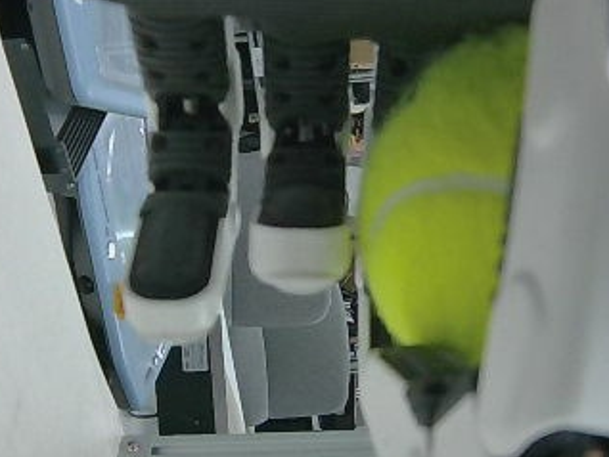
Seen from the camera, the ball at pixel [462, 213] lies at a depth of 11 cm.
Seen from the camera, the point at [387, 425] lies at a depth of 11 cm.
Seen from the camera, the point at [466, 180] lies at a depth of 11 cm.
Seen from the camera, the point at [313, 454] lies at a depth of 61 cm.
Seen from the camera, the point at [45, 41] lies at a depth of 57 cm.
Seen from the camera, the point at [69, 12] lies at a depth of 56 cm.
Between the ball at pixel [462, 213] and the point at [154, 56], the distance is 7 cm.
